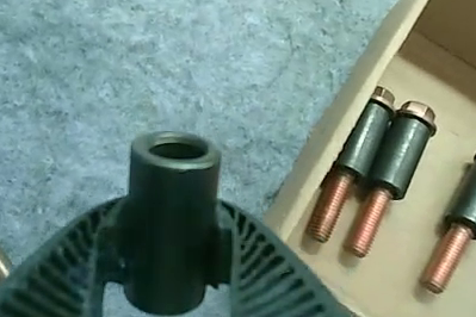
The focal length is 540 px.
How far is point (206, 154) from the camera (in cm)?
11.5
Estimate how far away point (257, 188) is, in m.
0.24
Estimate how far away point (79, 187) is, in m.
0.23
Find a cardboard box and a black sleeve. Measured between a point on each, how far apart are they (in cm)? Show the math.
Cardboard box: at (475, 16), depth ~ 25.2 cm
Black sleeve: at (173, 215), depth ~ 10.8 cm
Difference across the image ~ 14.9 cm
Depth difference = 25.2 - 10.8 = 14.4 cm
Distance = sqrt(difference across the image**2 + depth difference**2) = sqrt(14.9**2 + 14.4**2) = 20.7 cm
